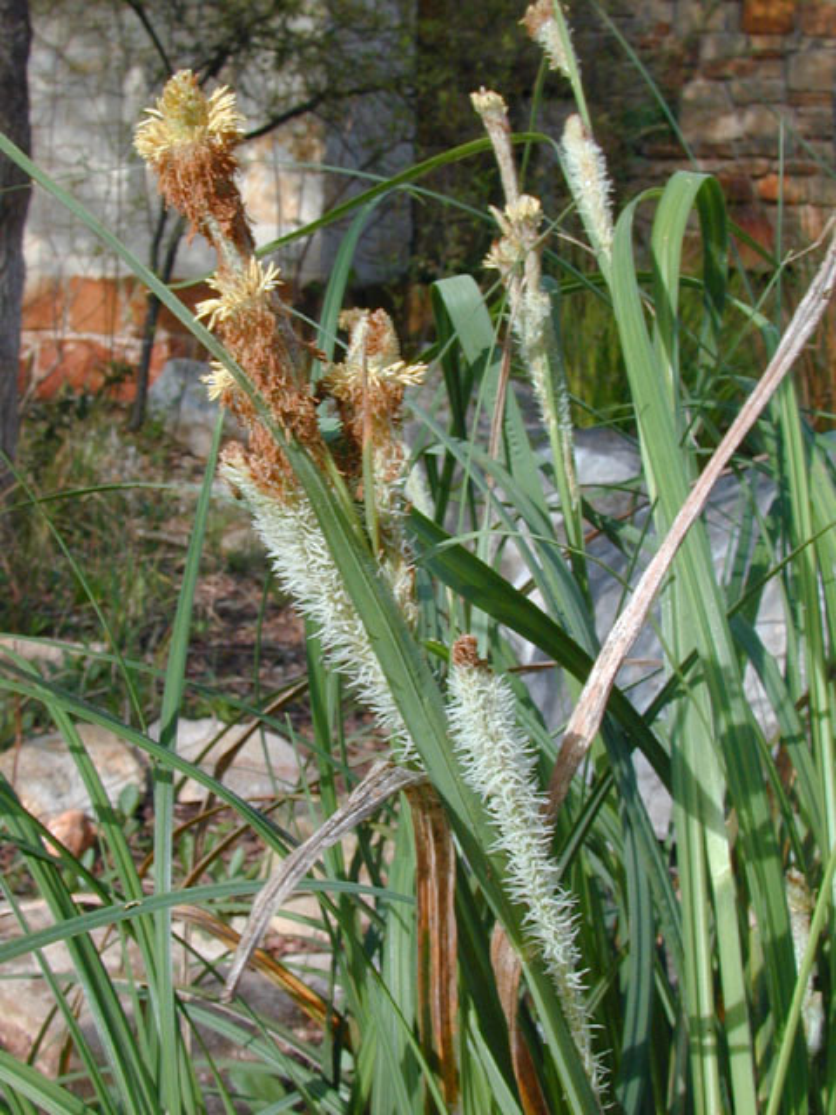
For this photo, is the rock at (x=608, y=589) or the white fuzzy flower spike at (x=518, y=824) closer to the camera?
The white fuzzy flower spike is closer to the camera.

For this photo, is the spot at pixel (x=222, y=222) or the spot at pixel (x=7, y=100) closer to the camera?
The spot at pixel (x=222, y=222) is closer to the camera.

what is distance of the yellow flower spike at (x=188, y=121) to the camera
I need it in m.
About 0.411 m.

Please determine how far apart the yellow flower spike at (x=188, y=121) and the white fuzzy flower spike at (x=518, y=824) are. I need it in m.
Roughly 0.176 m in a straight line.

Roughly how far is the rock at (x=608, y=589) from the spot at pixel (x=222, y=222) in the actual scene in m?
The distance is about 1.127 m.

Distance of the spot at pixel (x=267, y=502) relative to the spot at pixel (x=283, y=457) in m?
Straight line: 0.012 m.

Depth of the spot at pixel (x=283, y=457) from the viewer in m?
About 0.418 m.

